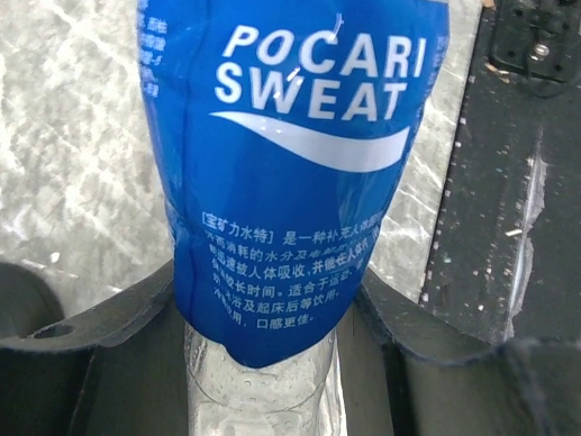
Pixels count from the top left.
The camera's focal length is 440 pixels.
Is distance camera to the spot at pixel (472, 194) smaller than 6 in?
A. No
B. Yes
A.
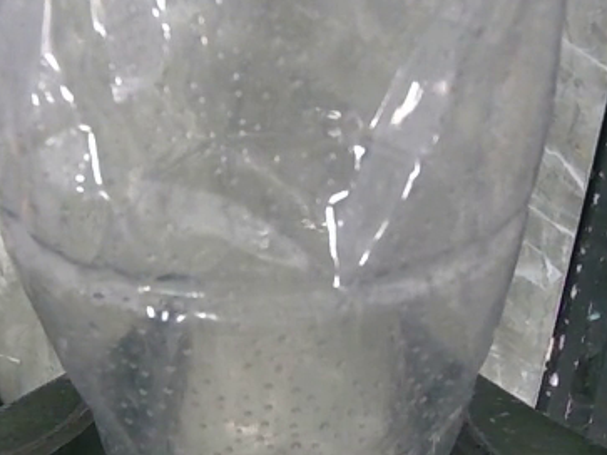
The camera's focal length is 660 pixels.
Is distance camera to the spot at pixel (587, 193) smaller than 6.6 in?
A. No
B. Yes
A.
